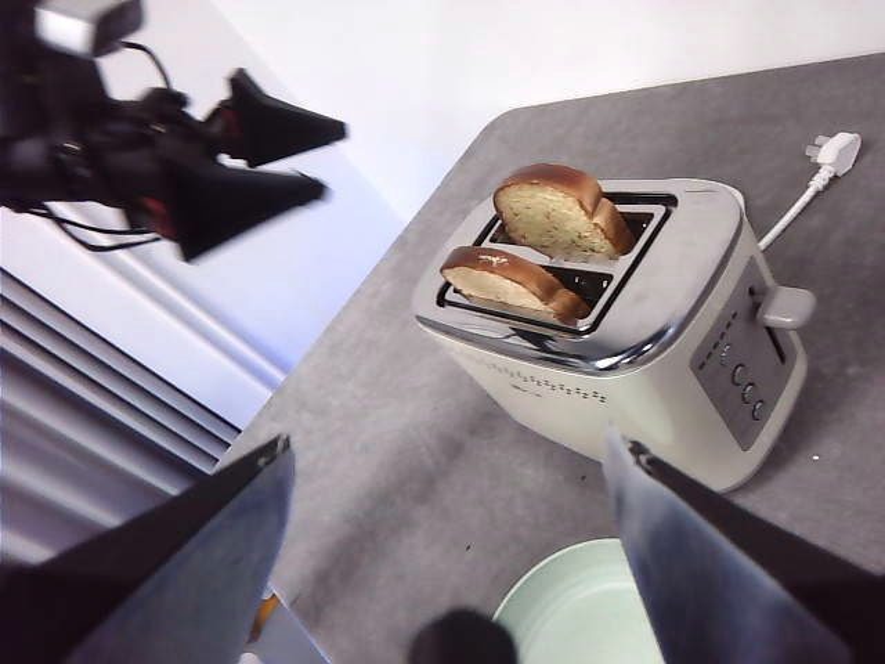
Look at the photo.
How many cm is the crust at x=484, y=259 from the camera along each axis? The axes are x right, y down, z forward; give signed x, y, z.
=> (2.0, -4.6, 40.7)
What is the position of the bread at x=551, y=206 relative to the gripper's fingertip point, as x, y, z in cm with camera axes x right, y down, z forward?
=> (6.9, -11.3, 30.5)
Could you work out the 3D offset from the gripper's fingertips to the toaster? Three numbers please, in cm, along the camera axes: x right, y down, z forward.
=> (13.3, -1.1, 22.3)
